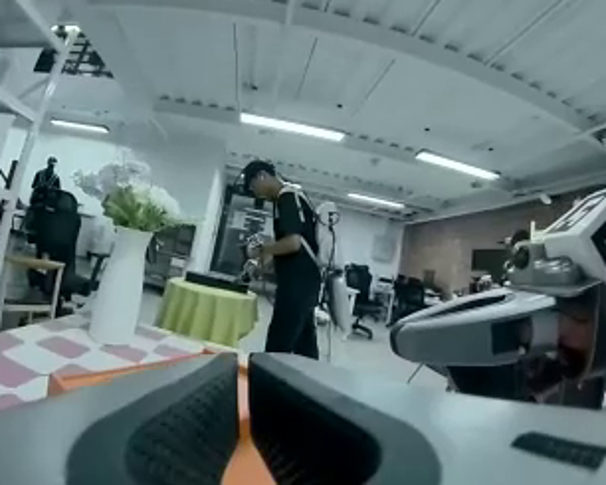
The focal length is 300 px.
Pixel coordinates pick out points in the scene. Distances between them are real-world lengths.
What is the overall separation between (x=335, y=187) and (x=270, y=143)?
1296 mm

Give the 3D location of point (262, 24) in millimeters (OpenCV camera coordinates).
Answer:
(-247, -1655, 1922)

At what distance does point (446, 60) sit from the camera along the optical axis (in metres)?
2.152

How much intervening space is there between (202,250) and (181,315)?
9.484 ft

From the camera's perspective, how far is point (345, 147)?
4.179 metres

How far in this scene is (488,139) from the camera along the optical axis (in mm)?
3546

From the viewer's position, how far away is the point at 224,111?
3.773 meters

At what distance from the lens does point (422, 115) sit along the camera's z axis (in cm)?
332.5

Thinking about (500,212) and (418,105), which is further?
(500,212)

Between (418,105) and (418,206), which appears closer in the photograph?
(418,105)

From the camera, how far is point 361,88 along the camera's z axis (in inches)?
117.62

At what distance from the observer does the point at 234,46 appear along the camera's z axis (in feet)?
8.108

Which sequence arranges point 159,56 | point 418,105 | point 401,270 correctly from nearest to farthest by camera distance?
point 159,56 → point 418,105 → point 401,270

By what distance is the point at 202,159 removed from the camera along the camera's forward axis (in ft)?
14.035

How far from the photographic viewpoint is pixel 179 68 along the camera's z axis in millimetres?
2880

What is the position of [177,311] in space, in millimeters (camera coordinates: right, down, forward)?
(-739, 433, 1681)

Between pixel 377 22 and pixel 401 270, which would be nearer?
pixel 377 22

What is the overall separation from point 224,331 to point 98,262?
1.310m

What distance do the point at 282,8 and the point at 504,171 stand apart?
4145 millimetres

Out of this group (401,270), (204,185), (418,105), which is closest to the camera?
(418,105)

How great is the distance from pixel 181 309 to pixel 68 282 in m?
0.997

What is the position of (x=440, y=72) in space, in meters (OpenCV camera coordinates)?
(1.265, -1.444, 2.358)

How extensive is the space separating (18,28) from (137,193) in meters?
1.504
